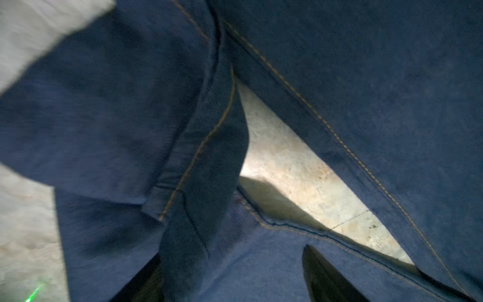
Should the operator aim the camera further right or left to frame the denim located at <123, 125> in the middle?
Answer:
left
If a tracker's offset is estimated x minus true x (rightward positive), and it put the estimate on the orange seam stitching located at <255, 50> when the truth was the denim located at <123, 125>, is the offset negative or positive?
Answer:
positive
